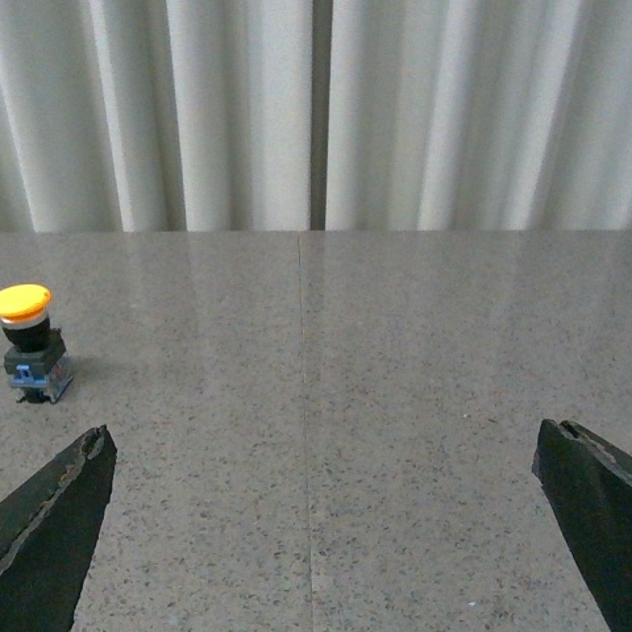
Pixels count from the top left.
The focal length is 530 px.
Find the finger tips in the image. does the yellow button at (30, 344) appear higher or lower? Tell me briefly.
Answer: The yellow button at (30, 344) is higher in the image.
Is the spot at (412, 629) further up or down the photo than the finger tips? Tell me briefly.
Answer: In the photo, the spot at (412, 629) appears further down.
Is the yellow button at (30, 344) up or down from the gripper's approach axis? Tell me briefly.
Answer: It's down.
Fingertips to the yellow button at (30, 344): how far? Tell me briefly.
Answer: About 29.2 centimetres.
